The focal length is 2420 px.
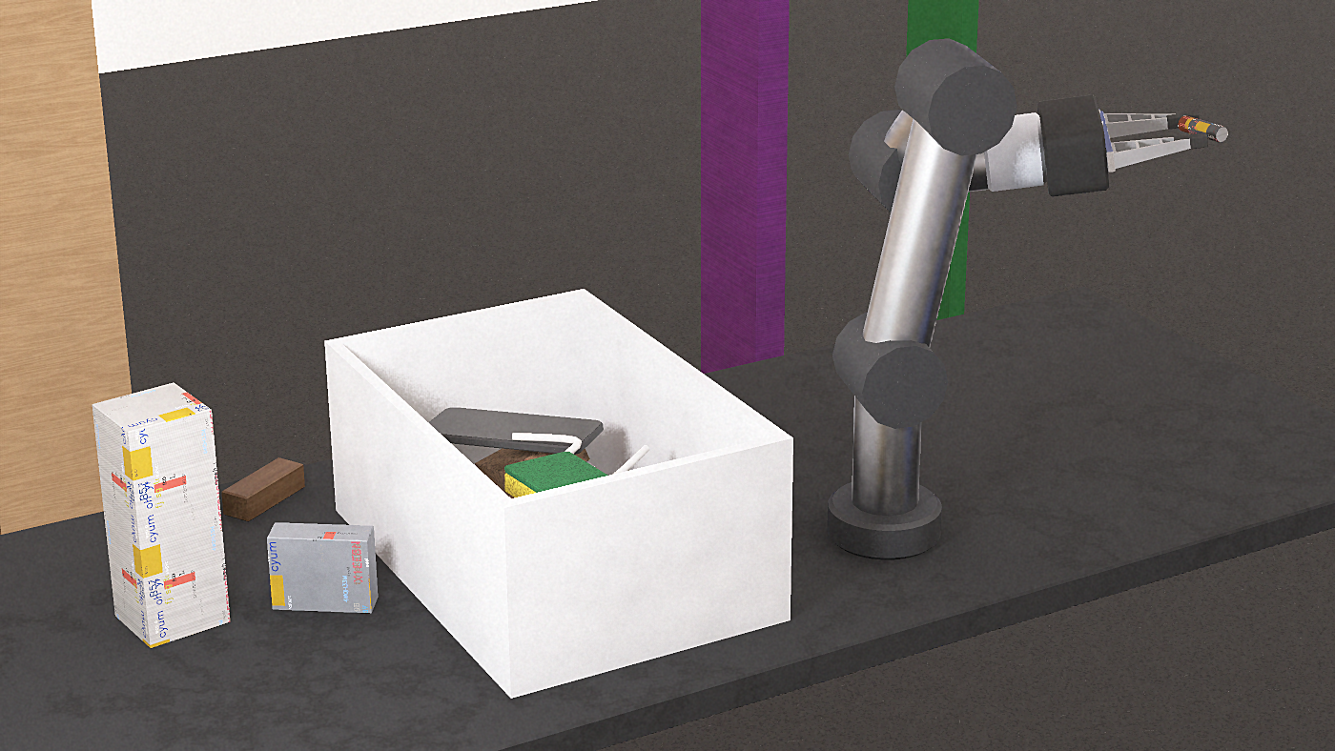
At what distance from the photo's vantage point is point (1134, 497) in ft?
7.403

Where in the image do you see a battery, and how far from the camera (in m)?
(1203, 127), 2.095 m

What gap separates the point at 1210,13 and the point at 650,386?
531.0 centimetres

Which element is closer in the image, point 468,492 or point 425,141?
point 468,492

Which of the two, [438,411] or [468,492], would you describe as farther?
[438,411]

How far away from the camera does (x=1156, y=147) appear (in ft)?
6.793

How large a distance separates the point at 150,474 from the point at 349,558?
0.188 metres

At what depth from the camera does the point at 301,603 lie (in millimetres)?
2062

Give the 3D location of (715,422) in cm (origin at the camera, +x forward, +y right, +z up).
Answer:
(207.2, 4.1, -4.0)

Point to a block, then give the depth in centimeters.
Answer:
(263,489), 222.7 centimeters

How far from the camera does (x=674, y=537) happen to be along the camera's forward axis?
195.6 centimetres

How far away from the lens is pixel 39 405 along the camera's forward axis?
3.274 meters

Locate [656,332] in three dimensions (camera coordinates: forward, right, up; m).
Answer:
(4.909, -0.022, 0.088)

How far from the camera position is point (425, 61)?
6.705 m

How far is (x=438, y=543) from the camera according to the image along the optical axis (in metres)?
2.013

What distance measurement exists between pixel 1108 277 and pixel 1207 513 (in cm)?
299.9

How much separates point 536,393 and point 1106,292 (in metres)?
3.005

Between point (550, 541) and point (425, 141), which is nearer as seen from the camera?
point (550, 541)

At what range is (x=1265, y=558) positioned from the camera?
4.005 metres
